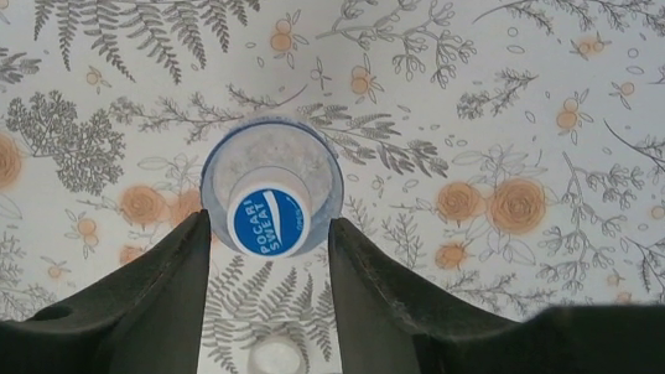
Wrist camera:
- In a re-render with exponential distance fog, which would show stronger contrast, the white cap @ (276, 360) or the blue cap @ (271, 217)?
- the blue cap
- Lowering the maximum range of a depth filter until one of the white cap @ (276, 360) or the blue cap @ (271, 217) is dropped, which goes first?
- the white cap
